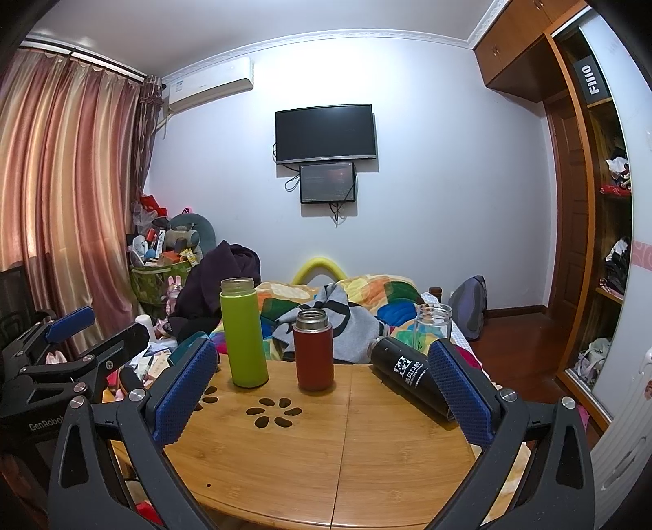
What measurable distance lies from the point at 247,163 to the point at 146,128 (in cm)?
118.2

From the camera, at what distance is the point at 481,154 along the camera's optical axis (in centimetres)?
156.4

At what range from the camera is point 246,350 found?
0.376 meters

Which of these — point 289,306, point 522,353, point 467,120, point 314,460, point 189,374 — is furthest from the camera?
point 467,120

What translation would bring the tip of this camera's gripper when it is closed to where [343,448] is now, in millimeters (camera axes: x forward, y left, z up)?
(121, -28, -179)

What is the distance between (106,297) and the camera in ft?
4.416

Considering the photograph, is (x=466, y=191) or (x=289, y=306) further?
(x=466, y=191)

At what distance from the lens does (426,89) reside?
59.12 inches

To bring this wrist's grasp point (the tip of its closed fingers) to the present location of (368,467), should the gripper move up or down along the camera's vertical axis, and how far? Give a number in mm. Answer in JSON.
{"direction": "down", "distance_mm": 184}

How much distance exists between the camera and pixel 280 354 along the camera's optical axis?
70.0 centimetres

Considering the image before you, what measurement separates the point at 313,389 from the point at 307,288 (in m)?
0.872

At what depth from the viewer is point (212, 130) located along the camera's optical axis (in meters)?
1.805

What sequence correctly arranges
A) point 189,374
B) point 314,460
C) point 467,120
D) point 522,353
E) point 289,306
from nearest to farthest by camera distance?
point 189,374
point 314,460
point 289,306
point 522,353
point 467,120

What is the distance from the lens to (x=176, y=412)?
0.070 m

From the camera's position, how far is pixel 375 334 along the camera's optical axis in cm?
62.1

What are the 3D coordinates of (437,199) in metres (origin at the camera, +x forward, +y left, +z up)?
(1.713, -0.895, 0.541)

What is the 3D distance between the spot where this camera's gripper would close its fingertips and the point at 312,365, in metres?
0.263

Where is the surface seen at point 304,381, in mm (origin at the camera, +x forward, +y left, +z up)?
(378, 25, -178)

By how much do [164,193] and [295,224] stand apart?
1.338 m

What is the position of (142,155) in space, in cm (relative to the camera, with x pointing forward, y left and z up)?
(173.8, 165.3, 107.1)

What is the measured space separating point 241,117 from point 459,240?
2037 mm

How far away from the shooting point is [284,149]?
1723 millimetres

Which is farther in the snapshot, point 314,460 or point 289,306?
point 289,306

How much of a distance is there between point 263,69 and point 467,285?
2441 mm

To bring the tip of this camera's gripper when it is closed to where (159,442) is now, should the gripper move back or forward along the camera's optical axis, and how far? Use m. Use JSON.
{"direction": "back", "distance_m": 0.074}

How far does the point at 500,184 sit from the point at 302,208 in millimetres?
1660
